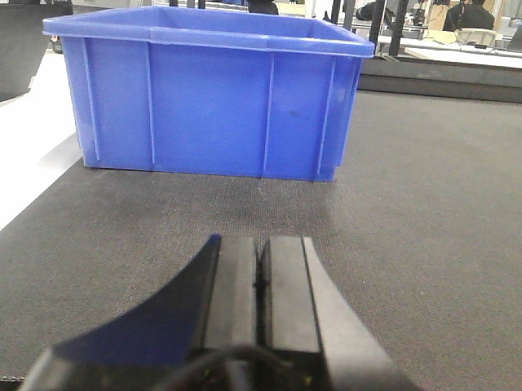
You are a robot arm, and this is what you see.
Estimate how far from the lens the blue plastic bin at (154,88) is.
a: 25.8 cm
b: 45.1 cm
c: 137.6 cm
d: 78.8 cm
b
